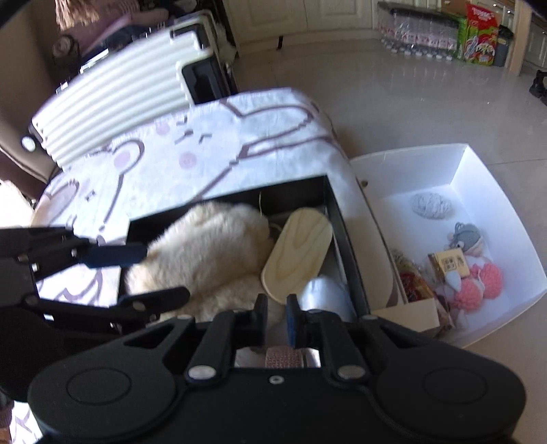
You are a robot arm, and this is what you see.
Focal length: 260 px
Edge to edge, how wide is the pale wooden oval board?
4 centimetres.
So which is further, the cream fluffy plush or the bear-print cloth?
The bear-print cloth.
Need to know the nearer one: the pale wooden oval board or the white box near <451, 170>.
The pale wooden oval board.
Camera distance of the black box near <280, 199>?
24 centimetres.
